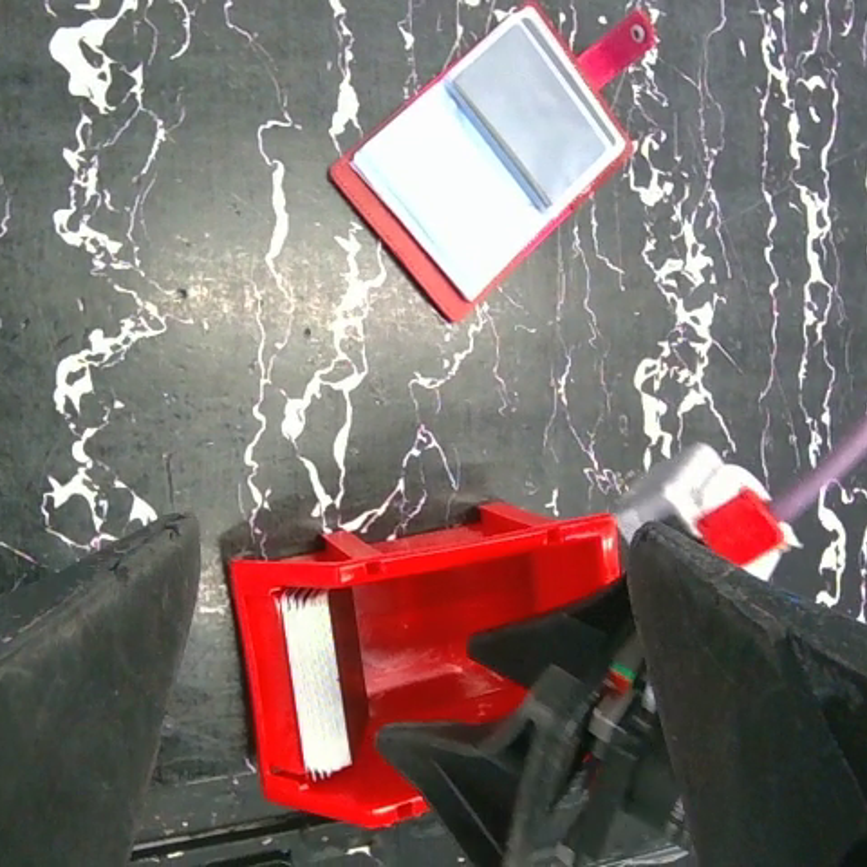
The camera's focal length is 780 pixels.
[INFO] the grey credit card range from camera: 17 inches
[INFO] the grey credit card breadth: 3 inches
